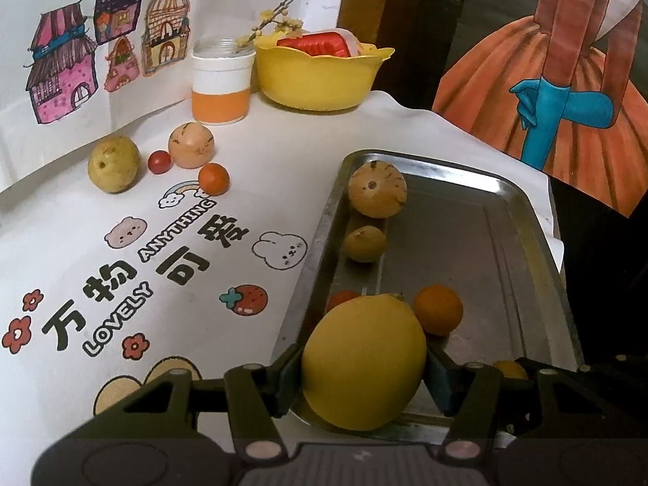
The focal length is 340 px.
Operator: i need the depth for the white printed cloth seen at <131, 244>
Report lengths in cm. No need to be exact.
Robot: About 22 cm from the camera.
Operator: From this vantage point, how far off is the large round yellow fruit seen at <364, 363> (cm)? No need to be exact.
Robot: Approximately 12 cm.
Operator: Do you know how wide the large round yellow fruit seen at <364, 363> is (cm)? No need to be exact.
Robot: Maybe 5 cm.
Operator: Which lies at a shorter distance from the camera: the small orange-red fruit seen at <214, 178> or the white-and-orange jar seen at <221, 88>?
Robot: The small orange-red fruit, it seems.
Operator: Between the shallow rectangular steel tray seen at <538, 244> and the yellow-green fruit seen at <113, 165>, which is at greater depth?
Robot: Farther: the shallow rectangular steel tray
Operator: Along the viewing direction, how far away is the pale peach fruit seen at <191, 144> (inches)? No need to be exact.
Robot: Around 11 in.
